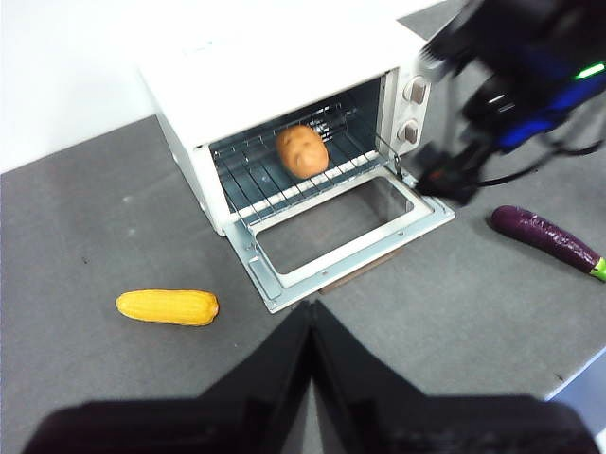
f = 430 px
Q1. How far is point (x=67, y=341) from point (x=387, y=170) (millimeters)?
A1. 517

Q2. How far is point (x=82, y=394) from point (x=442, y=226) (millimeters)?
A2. 535

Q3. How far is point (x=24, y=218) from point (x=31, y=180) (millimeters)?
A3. 91

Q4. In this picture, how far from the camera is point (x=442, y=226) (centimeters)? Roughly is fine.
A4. 65

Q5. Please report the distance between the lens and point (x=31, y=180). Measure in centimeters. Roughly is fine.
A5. 77

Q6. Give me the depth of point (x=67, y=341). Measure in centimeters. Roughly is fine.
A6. 57

